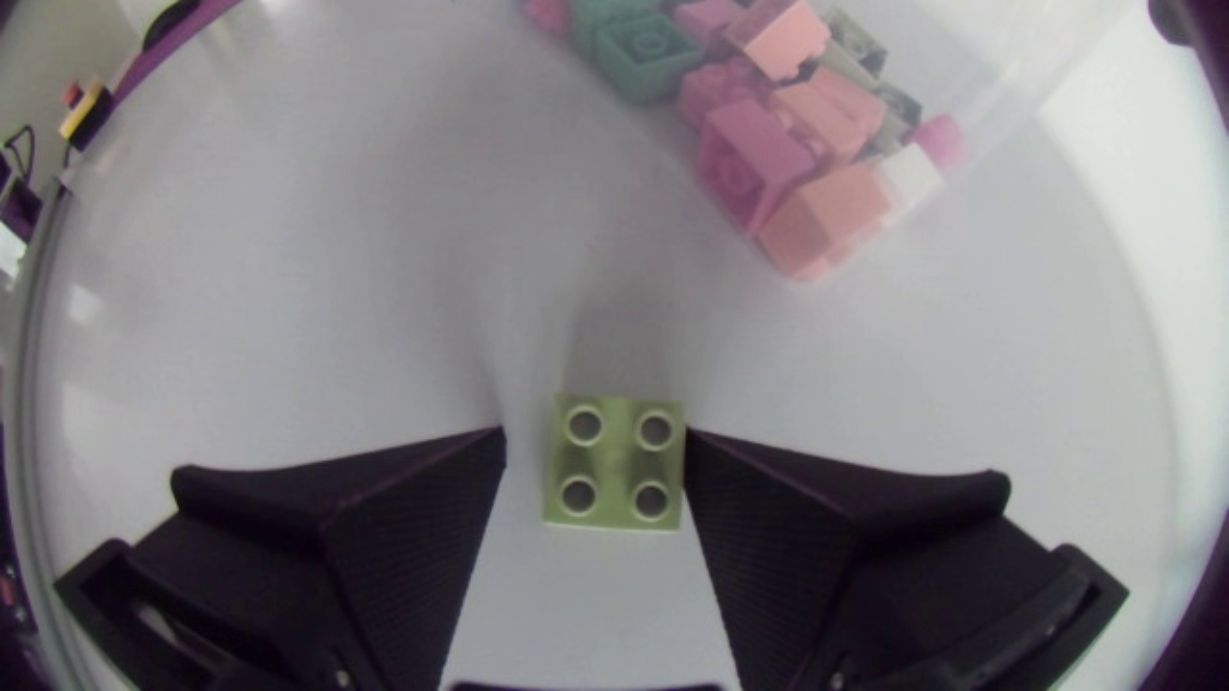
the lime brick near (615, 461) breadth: 0.03 m
